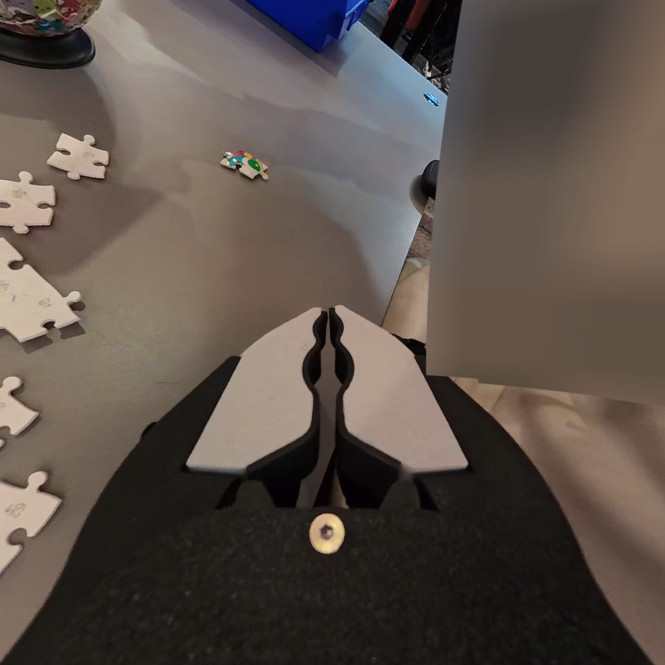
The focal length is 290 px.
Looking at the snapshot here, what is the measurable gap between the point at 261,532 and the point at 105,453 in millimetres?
126

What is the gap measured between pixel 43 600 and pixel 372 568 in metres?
0.144

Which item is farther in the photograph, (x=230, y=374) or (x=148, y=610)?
(x=230, y=374)

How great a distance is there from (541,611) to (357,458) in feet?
0.124

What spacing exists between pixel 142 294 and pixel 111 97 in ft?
0.575

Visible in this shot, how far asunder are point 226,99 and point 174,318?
0.242 m

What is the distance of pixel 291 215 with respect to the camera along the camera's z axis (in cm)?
25.0

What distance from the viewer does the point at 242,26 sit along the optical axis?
1.152 ft

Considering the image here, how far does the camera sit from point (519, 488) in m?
0.060

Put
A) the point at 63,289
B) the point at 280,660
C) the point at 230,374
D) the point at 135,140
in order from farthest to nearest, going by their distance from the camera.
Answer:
the point at 135,140 → the point at 63,289 → the point at 230,374 → the point at 280,660

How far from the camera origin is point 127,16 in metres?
0.268

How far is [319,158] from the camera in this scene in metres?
0.304

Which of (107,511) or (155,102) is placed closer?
(107,511)

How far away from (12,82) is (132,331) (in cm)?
19.6

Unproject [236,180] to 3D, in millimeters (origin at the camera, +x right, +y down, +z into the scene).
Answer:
(-80, -126, 239)

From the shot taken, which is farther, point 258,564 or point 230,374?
point 230,374

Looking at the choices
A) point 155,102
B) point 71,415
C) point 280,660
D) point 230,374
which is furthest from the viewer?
point 155,102

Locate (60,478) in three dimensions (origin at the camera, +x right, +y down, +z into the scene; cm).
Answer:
(-11.6, 6.2, 12.3)

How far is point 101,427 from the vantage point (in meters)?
0.136

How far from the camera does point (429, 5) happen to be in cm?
175.4

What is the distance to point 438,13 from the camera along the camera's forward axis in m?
1.758

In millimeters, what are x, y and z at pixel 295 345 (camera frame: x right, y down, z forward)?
(-13, 4, 101)

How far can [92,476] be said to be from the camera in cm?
12.7
